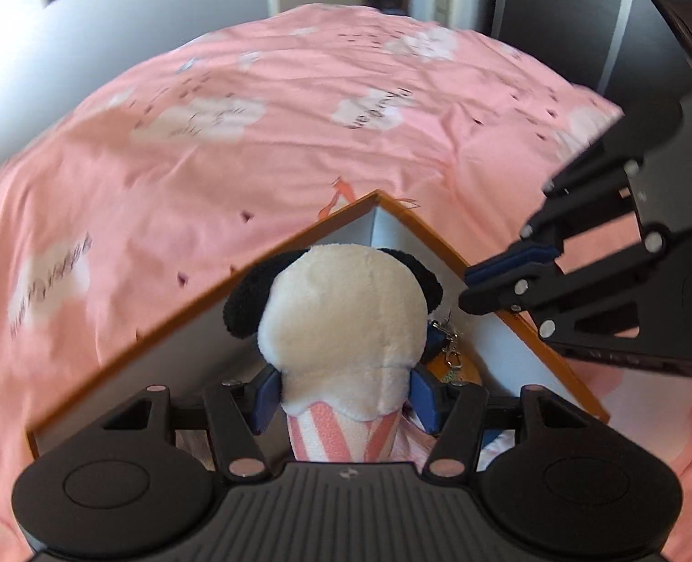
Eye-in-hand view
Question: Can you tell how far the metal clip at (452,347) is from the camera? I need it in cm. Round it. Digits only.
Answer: 23

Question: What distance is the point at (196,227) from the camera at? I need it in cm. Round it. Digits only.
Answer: 33

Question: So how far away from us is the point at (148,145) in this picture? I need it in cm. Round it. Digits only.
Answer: 41

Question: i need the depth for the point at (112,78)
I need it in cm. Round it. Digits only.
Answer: 114

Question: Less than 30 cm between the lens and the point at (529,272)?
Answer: yes

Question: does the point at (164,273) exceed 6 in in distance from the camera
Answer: yes

